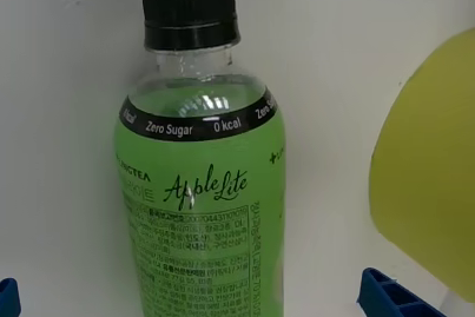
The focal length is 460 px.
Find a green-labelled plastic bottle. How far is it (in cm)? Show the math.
Pixel: (204, 246)
Edges: (128, 223), (285, 196)
Size in the image = √((285 − 128)² + (223 − 196)²) = 159 px
Real size ≈ 5.8 cm
Depth = focal length × real size / size in the image = 460 × 5.8 / 159 = 16.8 cm
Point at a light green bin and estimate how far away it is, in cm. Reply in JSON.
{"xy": [434, 164], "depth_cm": 24.0}
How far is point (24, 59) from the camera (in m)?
0.166
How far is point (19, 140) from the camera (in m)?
0.177
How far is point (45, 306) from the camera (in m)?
0.211
